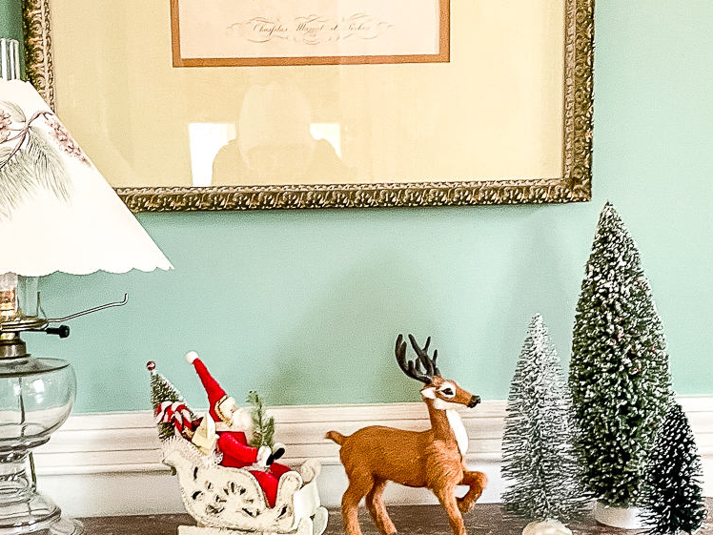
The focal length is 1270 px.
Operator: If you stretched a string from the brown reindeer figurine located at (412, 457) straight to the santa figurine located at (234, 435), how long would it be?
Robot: 159 mm or so.
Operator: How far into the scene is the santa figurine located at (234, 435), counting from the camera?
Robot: The santa figurine located at (234, 435) sits about 1130 mm away.
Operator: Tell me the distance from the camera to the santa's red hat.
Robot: Its depth is about 1126 mm.
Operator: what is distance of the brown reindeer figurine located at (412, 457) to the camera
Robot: About 1095 mm from the camera.
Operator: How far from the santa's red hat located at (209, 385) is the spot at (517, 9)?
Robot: I get 469 mm.
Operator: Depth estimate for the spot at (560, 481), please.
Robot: 1133 mm or so.
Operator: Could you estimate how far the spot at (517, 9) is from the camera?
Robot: The camera is 1215 mm from the spot at (517, 9).
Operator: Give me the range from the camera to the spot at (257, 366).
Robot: The camera is 1258 mm from the spot at (257, 366).
